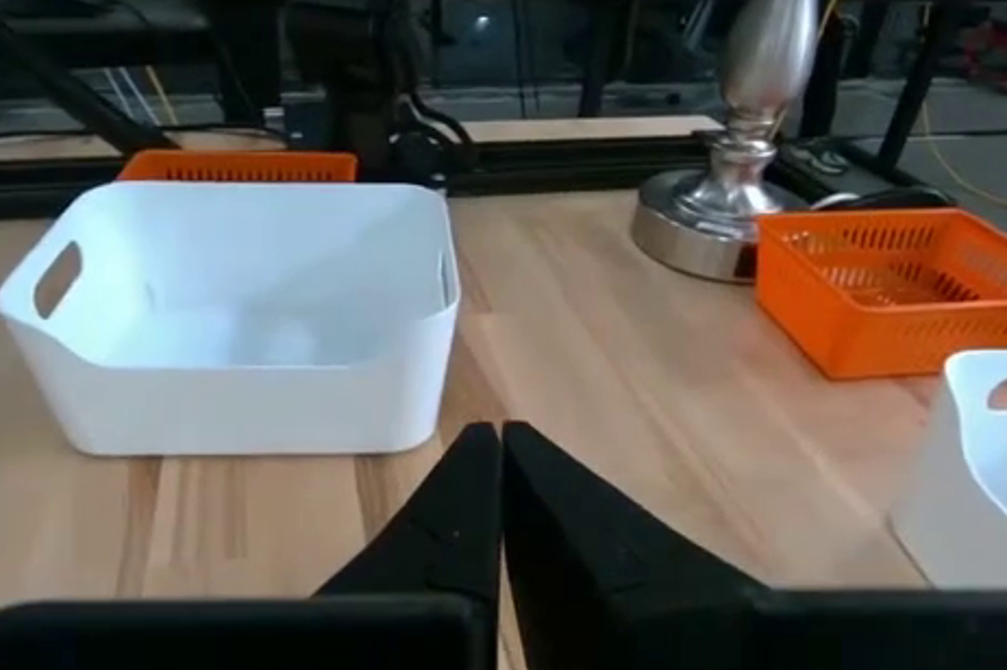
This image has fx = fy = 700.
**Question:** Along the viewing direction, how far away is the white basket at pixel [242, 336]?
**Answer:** About 40.6 centimeters.

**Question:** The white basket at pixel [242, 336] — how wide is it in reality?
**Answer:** Around 18.3 centimeters, I'd say.

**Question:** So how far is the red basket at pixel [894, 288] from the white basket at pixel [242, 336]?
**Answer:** Roughly 43.4 centimeters in a straight line.

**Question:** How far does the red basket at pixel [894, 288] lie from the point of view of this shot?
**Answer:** I'd say 47.8 centimeters.

